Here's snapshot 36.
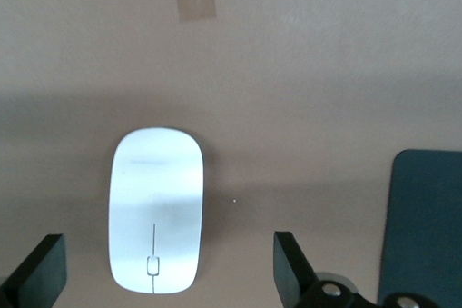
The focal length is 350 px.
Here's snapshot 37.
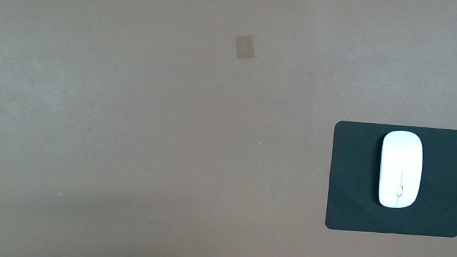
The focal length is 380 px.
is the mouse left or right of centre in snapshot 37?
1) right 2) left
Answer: 1
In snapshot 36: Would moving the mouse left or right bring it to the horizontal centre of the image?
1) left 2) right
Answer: 2
